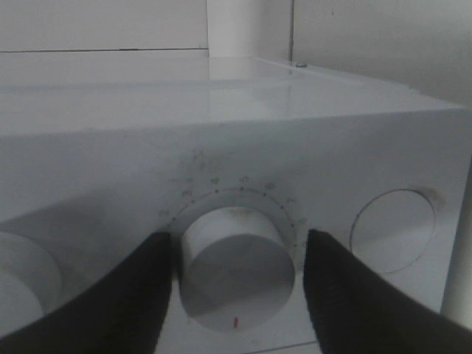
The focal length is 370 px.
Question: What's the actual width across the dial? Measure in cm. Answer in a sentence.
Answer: The breadth of the dial is about 3.5cm.

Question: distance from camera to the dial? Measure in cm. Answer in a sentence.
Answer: In camera coordinates, the dial has a depth of 11.3cm.

